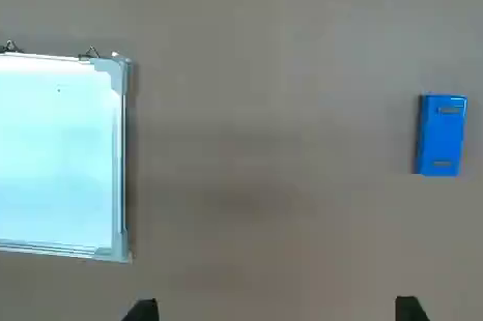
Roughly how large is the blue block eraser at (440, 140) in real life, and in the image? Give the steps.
Physical size ≈ 10.7 cm
Edges: (437, 175), (444, 95)
Size in the image = sqrt((444 - 437)^2 + (175 - 95)^2) = 80 px
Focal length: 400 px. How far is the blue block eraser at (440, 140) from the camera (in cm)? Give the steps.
Distance = focal length * physical size / size in the image = 400 * 10.7 / 80 = 53.5 cm
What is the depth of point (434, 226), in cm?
58.5
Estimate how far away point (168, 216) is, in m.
0.60
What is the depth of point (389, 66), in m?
0.55
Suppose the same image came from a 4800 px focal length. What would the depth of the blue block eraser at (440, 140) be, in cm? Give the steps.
Distance = focal length * physical size / size in the image = 4800 * 10.7 / 80 = 642.0 cm
